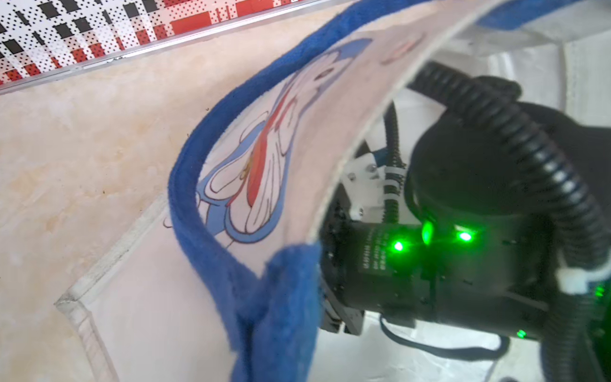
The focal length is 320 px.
Prompt: Estimate how far point (223,61) lies from point (57,24) in the physical scene. [millimeters]
Response: 267 mm

Prompt: From where this photo was taken, how far away is point (223,61), in millimeters?
Response: 498 mm

Prompt: Depth estimate for point (88,20), please. [millimeters]
Response: 468 mm

Prompt: Guess how far point (52,3) is from the lens. [millimeters]
Response: 427 mm

Prompt: Estimate the real-world distance between point (88,20) and point (296,7). [millimeters]
Response: 347 mm

